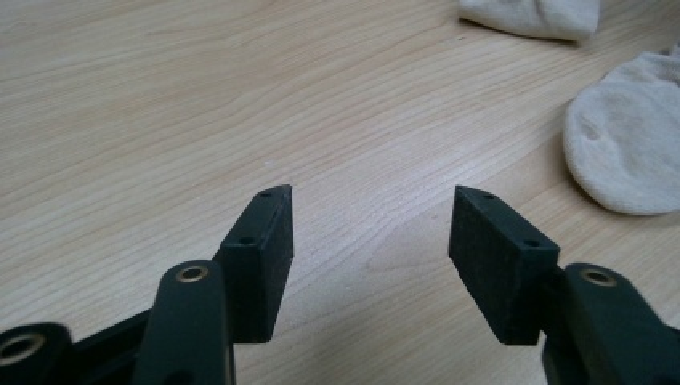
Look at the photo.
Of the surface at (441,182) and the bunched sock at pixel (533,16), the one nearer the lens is the surface at (441,182).
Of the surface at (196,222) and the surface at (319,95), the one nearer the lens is the surface at (196,222).
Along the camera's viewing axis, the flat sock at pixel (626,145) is 0.17 m out.
